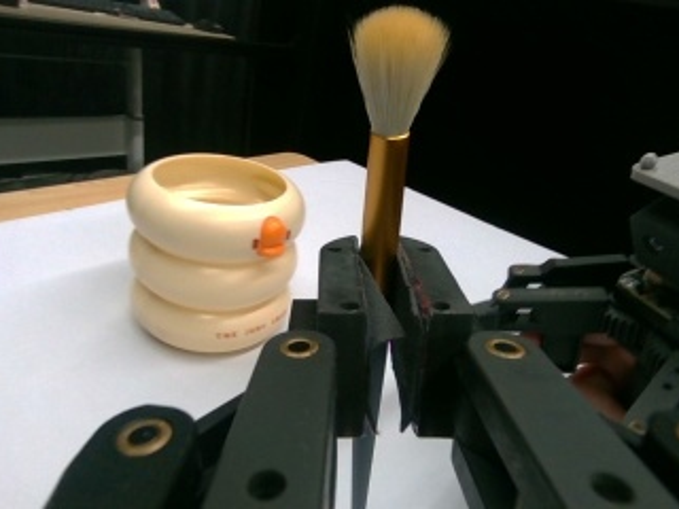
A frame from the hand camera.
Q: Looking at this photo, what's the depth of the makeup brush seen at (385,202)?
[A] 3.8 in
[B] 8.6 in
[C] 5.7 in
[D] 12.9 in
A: [A]
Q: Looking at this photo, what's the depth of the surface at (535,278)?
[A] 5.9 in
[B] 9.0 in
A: [B]
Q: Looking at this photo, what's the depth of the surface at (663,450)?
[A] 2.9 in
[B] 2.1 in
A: [B]
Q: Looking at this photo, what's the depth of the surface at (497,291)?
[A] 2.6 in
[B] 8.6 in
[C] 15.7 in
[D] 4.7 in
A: [B]
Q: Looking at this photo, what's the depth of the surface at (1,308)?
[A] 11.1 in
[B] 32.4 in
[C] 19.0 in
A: [A]
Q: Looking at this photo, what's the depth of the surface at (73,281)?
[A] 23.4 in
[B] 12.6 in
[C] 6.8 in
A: [B]
